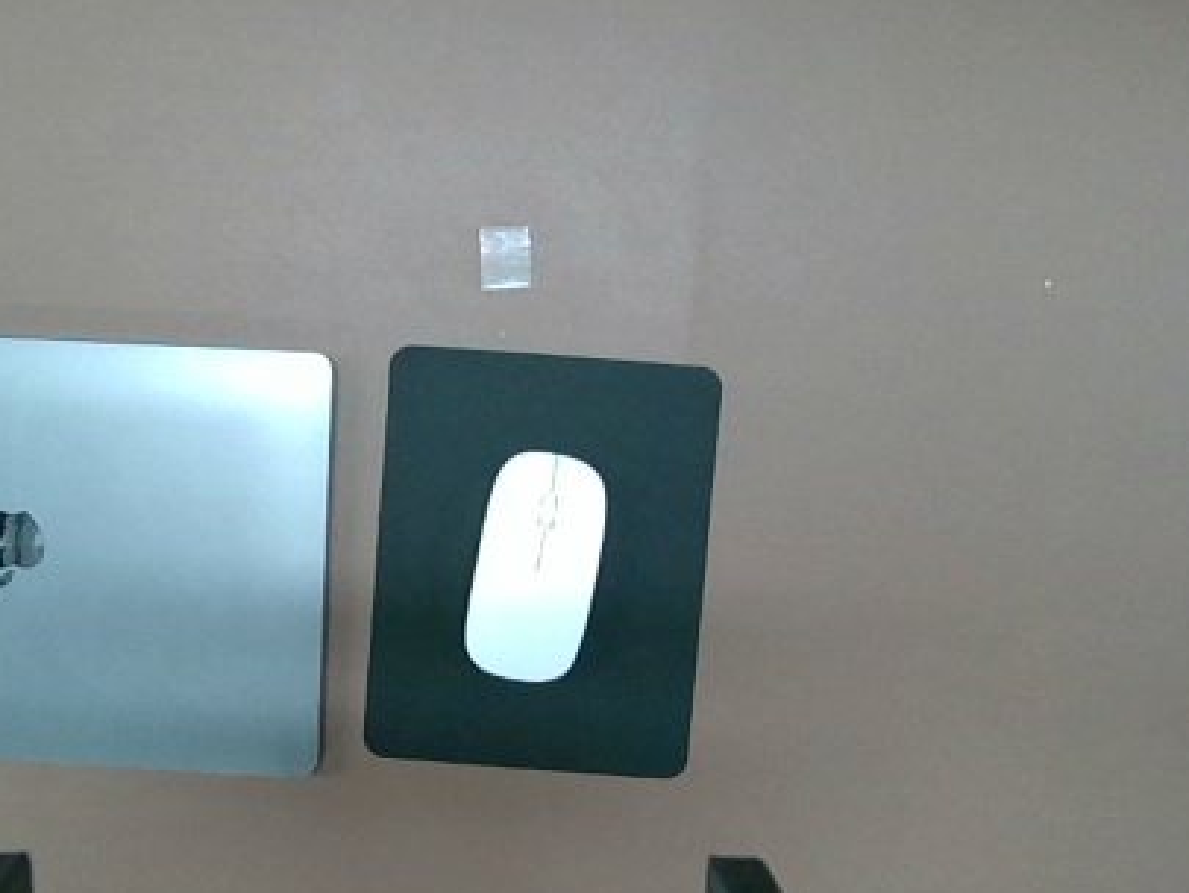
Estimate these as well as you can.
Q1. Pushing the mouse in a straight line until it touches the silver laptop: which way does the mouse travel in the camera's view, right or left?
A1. left

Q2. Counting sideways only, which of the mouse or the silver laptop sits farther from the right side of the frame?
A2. the silver laptop

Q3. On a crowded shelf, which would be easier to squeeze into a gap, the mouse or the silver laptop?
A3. the mouse

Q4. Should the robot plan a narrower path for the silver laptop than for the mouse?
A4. no

